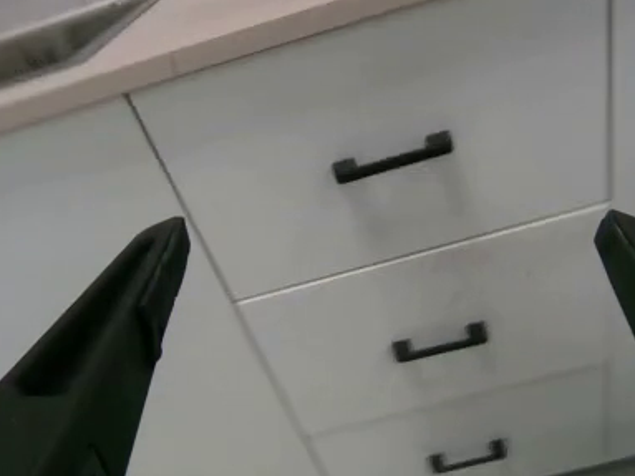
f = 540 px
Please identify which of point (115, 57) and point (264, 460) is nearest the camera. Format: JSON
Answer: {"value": "point (115, 57)"}
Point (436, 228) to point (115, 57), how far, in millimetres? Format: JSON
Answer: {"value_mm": 310}
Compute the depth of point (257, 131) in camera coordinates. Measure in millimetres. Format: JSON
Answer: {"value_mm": 457}
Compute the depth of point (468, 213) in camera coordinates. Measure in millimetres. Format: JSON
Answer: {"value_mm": 500}
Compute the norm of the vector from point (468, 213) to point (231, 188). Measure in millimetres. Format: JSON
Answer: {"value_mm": 216}
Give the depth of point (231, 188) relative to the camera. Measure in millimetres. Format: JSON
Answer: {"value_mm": 483}
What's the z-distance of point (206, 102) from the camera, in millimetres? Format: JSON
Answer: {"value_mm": 443}
